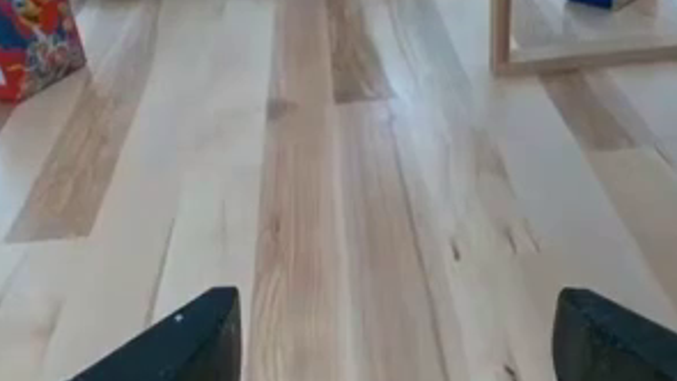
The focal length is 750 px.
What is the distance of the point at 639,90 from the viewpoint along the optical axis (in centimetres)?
47.1

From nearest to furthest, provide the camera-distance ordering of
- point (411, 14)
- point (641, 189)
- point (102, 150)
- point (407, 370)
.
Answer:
point (407, 370), point (641, 189), point (102, 150), point (411, 14)

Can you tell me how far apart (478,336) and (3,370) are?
20.2 cm

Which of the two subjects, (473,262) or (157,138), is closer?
(473,262)

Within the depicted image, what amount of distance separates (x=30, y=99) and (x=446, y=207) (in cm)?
33.3

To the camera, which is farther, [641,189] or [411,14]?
[411,14]

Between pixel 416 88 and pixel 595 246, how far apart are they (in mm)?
191

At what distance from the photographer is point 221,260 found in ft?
1.215

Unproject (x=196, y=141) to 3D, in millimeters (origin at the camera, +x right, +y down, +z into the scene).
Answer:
(-90, -31, 472)

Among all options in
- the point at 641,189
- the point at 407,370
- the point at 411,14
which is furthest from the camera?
the point at 411,14

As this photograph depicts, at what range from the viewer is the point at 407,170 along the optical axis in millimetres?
420

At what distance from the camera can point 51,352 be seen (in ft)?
1.067

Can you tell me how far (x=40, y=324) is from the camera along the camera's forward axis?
34.1cm

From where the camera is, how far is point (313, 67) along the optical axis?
21.57 inches

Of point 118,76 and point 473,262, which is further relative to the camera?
point 118,76

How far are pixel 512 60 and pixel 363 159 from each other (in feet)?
0.457

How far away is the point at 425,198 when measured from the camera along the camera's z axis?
1.303ft

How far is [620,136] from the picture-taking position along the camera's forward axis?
1.407 ft

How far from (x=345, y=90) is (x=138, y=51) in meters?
0.196

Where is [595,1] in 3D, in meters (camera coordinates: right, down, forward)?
(0.199, -0.146, 0.583)

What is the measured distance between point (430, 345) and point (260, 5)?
43.8 centimetres

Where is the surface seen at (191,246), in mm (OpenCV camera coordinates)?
(-75, 29, 382)

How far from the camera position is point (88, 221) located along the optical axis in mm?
408
